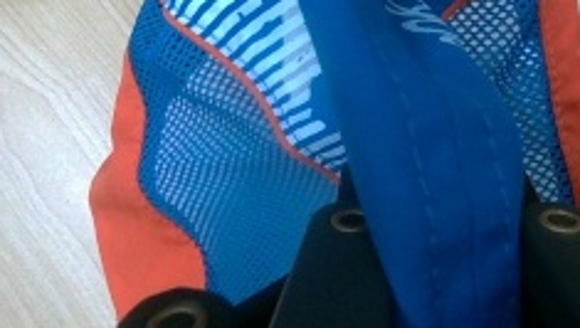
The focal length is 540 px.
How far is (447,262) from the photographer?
68 mm

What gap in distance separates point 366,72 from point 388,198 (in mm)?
17

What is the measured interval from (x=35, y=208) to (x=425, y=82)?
0.20m

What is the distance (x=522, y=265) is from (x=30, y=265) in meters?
0.20

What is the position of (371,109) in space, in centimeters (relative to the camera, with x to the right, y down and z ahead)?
(1.1, -0.7, 7.1)

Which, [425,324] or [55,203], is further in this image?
[55,203]

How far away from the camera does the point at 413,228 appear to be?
68 millimetres

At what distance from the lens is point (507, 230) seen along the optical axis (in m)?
0.07

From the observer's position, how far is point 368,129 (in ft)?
0.23

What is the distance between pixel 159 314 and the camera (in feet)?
0.22

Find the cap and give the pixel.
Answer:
[223, 141]

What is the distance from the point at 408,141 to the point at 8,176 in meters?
0.20

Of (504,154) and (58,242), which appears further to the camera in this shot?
(58,242)

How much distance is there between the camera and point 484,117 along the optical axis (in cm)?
7.3

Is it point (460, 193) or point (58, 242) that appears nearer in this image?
point (460, 193)

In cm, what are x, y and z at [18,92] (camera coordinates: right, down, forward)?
(-11.0, -3.0, 23.7)

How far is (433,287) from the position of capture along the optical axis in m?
0.07

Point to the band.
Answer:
(430, 99)

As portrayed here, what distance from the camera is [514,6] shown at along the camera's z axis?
0.10 meters
